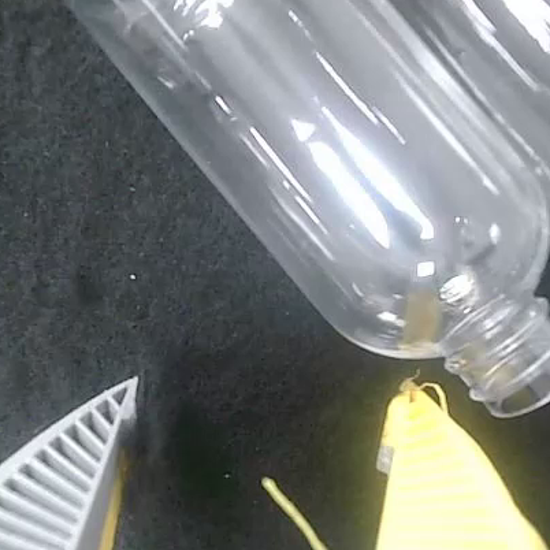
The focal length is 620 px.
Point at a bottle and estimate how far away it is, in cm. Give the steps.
Location: (394, 204)
Edges: (256, 234), (447, 77)
Apparent size = √((447 - 256)² + (234 - 77)²) = 247 px
True size ≈ 4.8 cm
Distance = focal length × true size / apparent size = 620 × 4.8 / 247 = 12.0 cm
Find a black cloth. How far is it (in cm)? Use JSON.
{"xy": [8, 246], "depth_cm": 14.2}
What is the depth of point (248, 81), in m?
0.129
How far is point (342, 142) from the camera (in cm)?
11.9
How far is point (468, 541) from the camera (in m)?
0.087
